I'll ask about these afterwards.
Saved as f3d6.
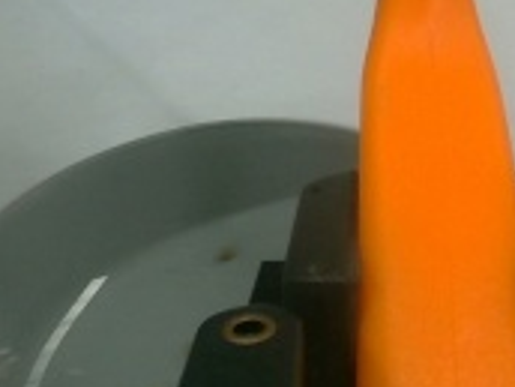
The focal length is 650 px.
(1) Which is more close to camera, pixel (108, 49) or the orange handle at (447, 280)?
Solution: The orange handle at (447, 280).
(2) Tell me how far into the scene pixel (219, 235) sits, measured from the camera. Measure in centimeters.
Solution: 23.7 centimetres.
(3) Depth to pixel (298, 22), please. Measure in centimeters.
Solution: 31.6 centimetres.
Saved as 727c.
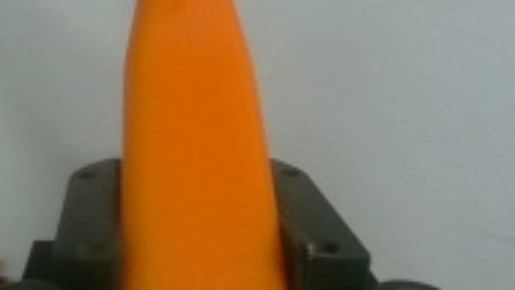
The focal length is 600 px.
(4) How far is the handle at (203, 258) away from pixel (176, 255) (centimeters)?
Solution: 0.4 centimetres.
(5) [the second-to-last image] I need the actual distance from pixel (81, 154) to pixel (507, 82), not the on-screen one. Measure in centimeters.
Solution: 18.0 centimetres.
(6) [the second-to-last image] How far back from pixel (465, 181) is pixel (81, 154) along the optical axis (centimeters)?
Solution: 20.2 centimetres.
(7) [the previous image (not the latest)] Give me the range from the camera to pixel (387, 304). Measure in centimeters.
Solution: 8.0 centimetres.
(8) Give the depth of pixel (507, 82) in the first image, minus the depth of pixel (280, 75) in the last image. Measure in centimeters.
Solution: 5.9 centimetres.
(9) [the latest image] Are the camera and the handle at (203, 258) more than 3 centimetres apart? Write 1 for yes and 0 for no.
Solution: 1
